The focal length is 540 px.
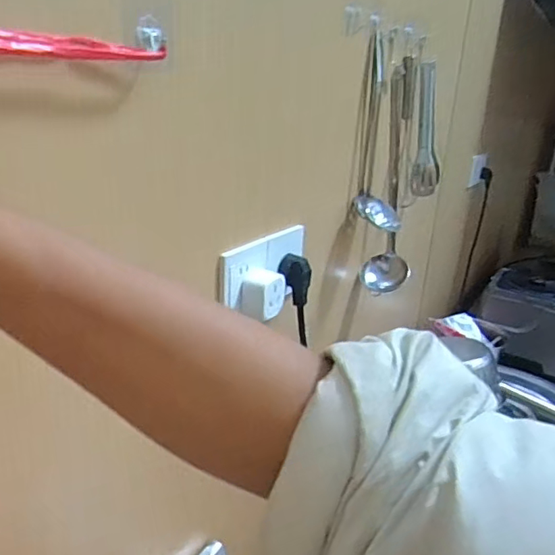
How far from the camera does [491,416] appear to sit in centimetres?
22.5

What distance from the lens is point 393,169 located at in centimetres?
91.9

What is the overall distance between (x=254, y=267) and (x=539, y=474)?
18.18 inches

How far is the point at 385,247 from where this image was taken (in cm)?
94.2

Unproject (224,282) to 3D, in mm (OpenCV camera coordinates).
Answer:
(-57, 5, 581)

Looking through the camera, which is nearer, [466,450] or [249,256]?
[466,450]

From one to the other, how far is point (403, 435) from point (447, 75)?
1.180 meters

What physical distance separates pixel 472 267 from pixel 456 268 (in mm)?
77

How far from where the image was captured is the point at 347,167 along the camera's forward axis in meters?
0.816

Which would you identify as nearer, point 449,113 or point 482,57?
point 449,113

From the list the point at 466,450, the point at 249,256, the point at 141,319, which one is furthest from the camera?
the point at 249,256

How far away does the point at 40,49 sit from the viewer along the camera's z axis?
1.119ft

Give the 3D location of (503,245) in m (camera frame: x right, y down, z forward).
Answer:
(1.126, -0.160, 2.699)

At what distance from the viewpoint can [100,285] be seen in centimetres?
21.2

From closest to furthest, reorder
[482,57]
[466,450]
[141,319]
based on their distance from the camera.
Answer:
1. [466,450]
2. [141,319]
3. [482,57]

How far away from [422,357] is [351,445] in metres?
0.057

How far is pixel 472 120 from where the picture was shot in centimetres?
147.5

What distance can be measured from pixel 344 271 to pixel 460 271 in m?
0.944

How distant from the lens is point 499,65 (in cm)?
239.9

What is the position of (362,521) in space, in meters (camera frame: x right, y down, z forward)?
(0.031, 0.089, 0.197)

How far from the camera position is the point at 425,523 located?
0.174 metres

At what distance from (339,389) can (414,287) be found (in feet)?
3.840

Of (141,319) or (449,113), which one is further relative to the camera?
(449,113)
